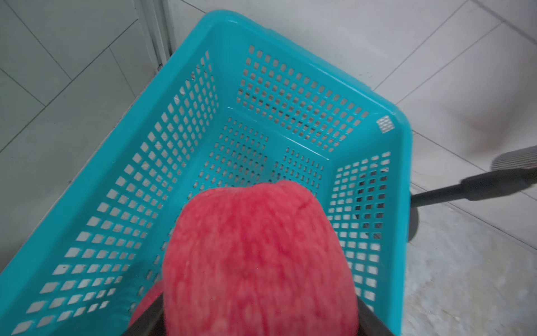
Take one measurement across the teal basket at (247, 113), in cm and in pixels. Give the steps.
Actual size ~ 28.7 cm
Opposite edges: (80, 173), (409, 173)
Apparent size = 409 - 80 = 329 px
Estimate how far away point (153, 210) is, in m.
0.208
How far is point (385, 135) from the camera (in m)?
0.228
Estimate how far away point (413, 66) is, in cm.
21.0
